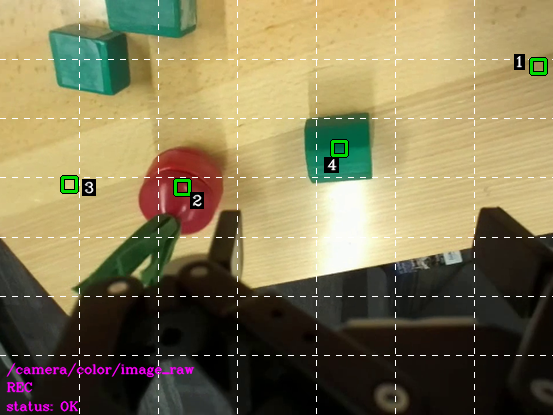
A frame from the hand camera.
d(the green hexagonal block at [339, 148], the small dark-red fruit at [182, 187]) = 9.5 cm
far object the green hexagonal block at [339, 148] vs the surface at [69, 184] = the surface at [69, 184]
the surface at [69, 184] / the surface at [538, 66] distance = 32.4 cm
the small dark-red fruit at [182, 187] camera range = 25.4 cm
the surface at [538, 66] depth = 22.8 cm
